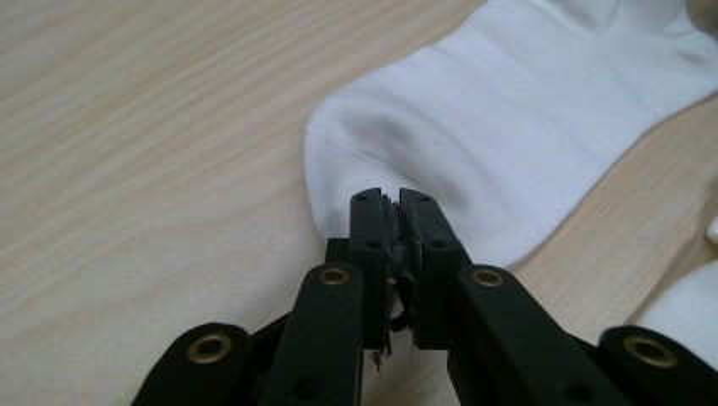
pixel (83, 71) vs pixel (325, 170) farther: pixel (83, 71)
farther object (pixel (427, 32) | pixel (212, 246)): pixel (427, 32)
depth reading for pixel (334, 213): 10 centimetres
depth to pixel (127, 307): 10 centimetres
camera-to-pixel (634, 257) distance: 11 centimetres
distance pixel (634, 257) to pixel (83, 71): 20 centimetres
